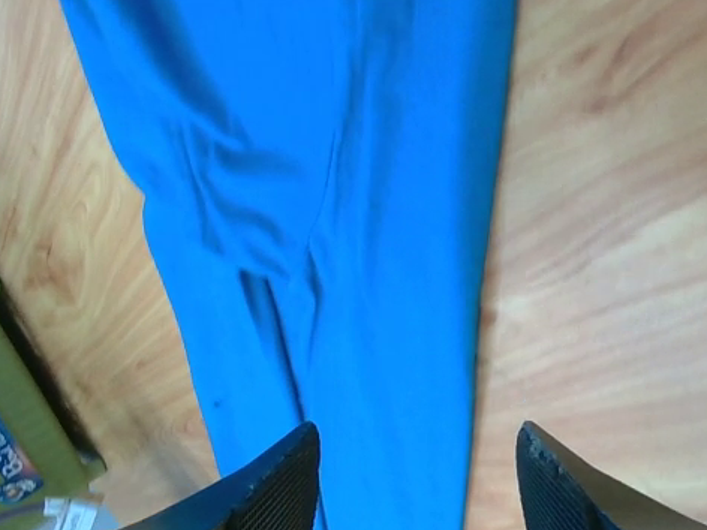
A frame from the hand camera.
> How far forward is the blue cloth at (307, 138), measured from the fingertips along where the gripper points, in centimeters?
~14.6 centimeters.
